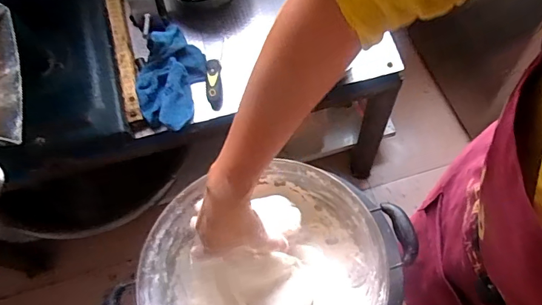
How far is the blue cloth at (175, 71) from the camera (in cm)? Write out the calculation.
Endpoints: (179, 27), (153, 128)
Real size: about 20.8 cm
Size in the image = sqrt((179 - 153)^2 + (128 - 27)^2) = 104 px
Focal length: about 420 px
Depth = focal length * real size / size in the image = 420 * 20.8 / 104 = 84.0 cm
